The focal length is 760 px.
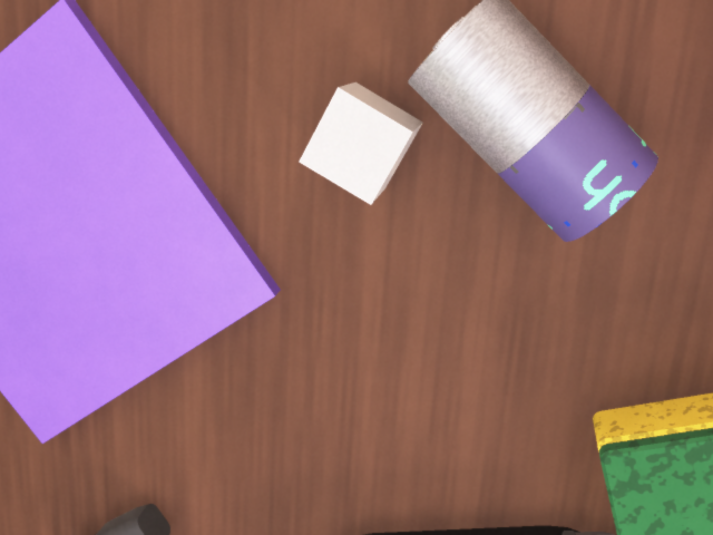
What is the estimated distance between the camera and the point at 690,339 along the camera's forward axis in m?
0.23

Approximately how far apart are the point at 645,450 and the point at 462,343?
6.3 cm

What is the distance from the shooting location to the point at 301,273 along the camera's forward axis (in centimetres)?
24.7

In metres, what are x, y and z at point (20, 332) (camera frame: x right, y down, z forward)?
(-0.116, 0.023, 0.268)

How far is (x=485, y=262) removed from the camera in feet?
0.77

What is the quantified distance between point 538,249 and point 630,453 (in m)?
0.06

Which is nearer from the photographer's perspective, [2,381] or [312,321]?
[312,321]

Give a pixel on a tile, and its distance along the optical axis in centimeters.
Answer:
(69,227), 25.2 centimeters

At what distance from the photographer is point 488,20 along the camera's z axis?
185 millimetres

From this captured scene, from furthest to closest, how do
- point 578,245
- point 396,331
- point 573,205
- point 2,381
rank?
point 2,381
point 396,331
point 578,245
point 573,205

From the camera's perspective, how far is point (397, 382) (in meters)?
0.25

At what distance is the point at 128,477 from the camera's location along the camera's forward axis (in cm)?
28.5

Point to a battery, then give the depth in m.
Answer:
[534,119], 0.187 m

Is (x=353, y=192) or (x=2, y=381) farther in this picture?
(x=2, y=381)

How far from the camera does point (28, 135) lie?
0.25 m

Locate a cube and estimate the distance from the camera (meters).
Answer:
[360, 142], 0.207 meters

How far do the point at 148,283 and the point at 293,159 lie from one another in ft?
0.21

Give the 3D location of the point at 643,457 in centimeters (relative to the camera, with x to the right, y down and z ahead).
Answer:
(8.1, 5.4, 21.3)

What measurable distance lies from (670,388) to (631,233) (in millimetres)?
51

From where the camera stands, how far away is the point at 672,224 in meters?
0.22
